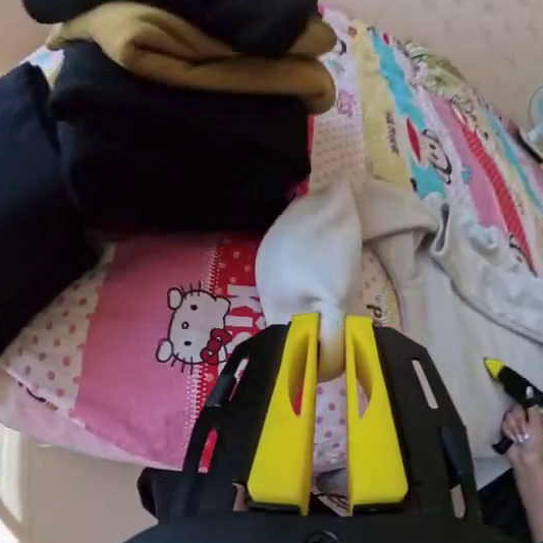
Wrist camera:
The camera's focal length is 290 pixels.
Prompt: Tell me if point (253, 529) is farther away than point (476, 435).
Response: no

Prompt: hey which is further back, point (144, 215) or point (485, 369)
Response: point (485, 369)

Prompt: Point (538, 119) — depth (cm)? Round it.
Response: 111 centimeters

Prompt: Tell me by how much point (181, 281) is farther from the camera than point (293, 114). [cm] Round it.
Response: 5 centimeters

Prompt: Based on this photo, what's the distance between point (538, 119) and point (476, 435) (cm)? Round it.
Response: 188 centimeters

